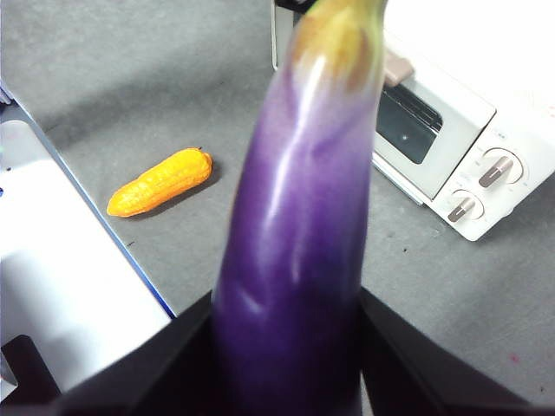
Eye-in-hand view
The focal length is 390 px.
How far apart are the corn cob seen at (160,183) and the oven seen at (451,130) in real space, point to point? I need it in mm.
326 millimetres.
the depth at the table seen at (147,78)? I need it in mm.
595 millimetres.
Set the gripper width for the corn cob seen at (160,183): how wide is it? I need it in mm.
44 millimetres.
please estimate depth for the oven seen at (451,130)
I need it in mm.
377 millimetres.
